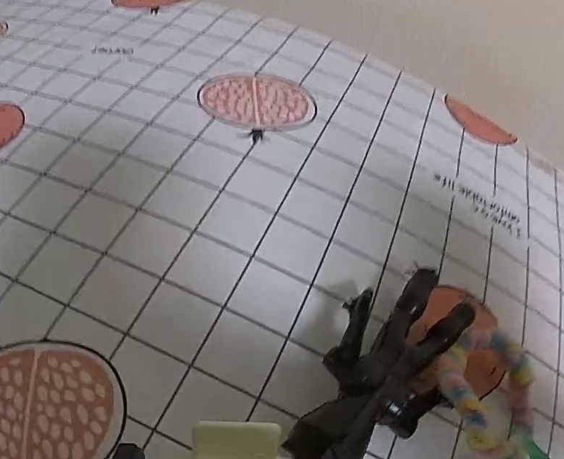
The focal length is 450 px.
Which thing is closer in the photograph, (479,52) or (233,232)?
(233,232)

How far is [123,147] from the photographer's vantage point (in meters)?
0.23

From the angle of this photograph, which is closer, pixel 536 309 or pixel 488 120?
pixel 536 309

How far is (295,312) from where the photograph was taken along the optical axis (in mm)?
188

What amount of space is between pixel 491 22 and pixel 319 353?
1.001 feet

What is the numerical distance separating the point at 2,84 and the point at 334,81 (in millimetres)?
227

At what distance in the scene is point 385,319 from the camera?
196 millimetres

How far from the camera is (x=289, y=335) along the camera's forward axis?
0.18m

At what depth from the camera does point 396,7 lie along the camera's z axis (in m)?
0.33

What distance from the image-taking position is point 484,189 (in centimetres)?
27.6

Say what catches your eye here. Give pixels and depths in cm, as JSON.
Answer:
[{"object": "grid-and-pomegranate tablecloth", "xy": [58, 219], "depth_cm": 19.3}]

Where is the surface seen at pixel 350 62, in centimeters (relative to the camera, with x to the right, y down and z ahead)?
(5.5, -13.2, 33.0)

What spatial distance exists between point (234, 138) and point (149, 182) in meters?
0.06

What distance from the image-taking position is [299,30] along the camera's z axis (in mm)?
348

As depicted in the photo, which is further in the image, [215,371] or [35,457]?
[215,371]

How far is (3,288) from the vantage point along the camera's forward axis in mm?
166

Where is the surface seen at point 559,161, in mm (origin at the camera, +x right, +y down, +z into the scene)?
(236, -73, 330)

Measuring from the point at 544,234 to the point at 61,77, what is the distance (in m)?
0.33
